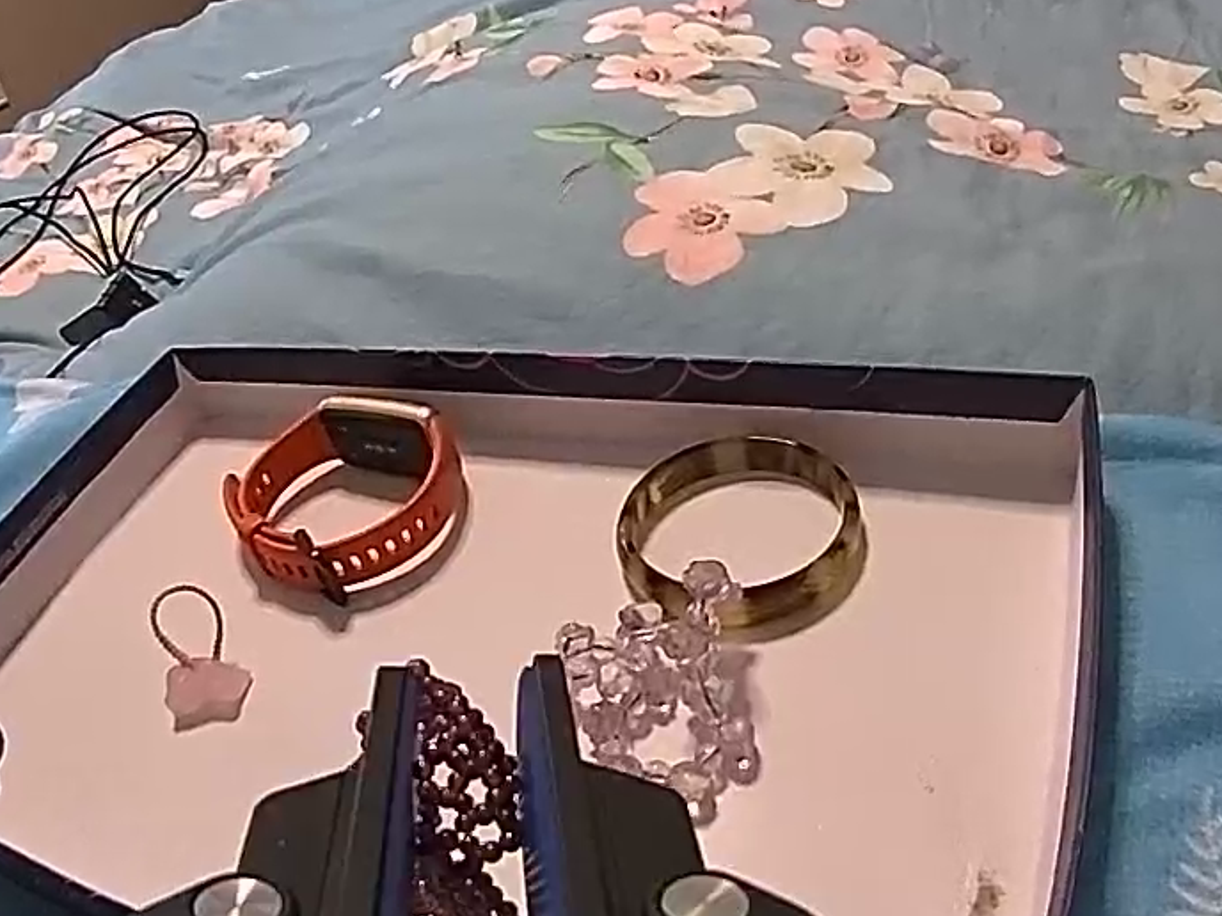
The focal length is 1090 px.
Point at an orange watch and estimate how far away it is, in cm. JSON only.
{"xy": [398, 441], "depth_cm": 31.8}
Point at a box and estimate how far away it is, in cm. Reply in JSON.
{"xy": [912, 810], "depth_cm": 19.6}
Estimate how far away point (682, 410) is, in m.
0.293
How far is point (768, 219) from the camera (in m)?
0.503
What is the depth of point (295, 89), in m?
1.041
